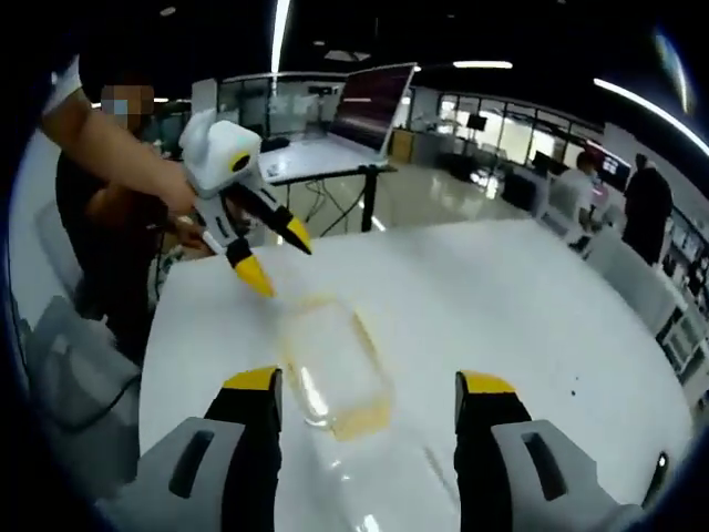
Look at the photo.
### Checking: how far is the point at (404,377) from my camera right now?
25.6 cm

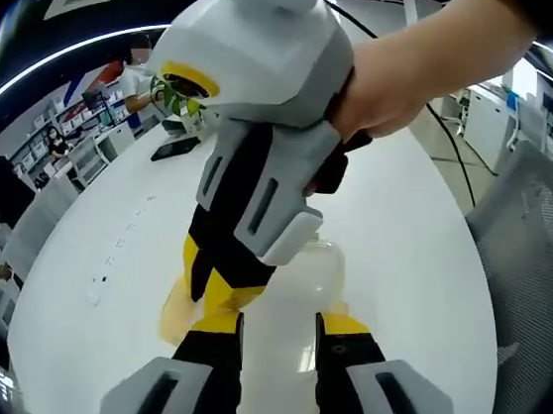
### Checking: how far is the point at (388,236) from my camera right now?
24.3 cm

